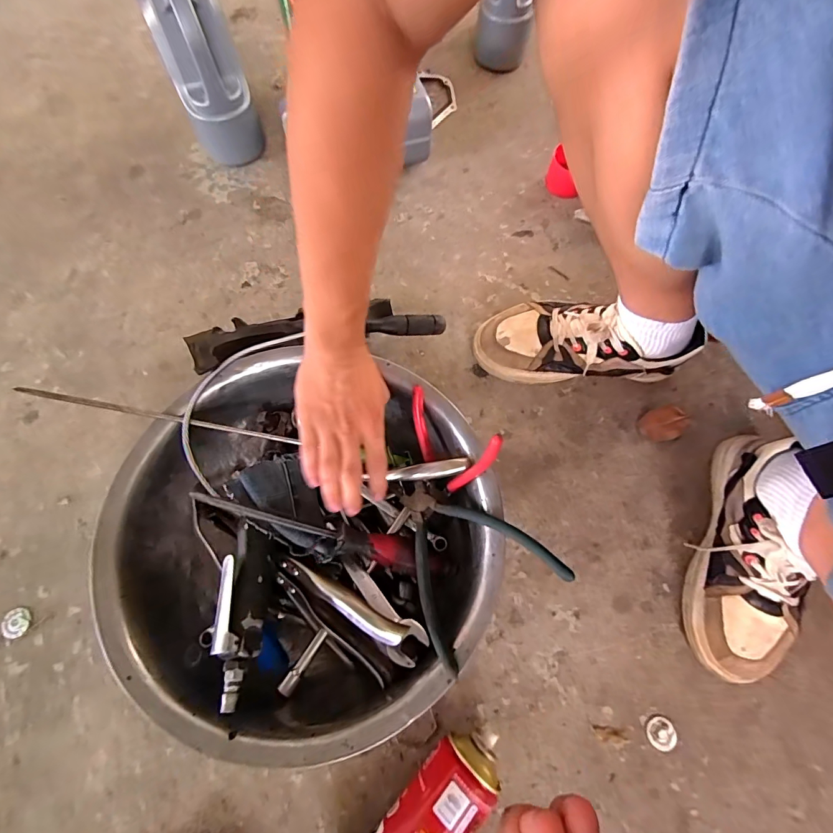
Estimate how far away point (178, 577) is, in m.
0.356
